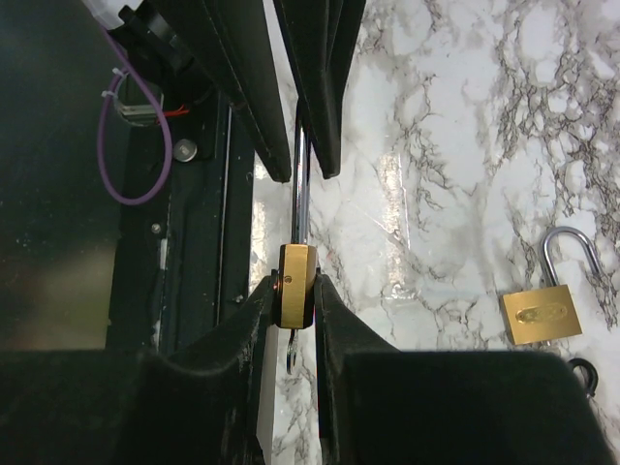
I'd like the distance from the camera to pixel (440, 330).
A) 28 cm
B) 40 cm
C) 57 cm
B) 40 cm
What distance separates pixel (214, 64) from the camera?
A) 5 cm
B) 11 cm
B) 11 cm
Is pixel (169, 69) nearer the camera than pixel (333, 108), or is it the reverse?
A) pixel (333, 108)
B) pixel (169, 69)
A) pixel (333, 108)
